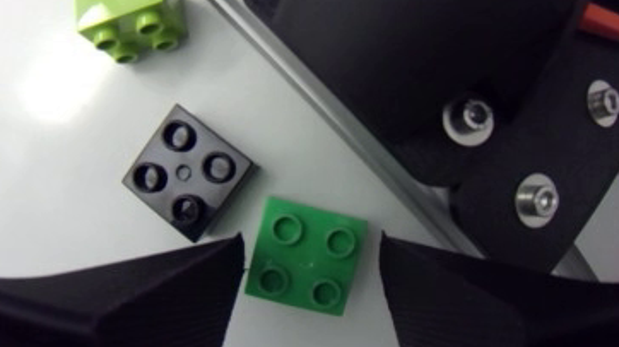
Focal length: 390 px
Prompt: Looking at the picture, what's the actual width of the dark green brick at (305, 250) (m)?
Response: About 0.031 metres.

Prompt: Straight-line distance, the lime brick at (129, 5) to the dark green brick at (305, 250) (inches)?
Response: The distance is about 3.7 inches.

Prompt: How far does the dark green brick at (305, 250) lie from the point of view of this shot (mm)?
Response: Looks like 113 millimetres.

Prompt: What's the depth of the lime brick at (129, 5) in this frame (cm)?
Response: The camera is 10.7 centimetres from the lime brick at (129, 5).

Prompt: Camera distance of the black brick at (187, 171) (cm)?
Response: That's 11.5 centimetres.

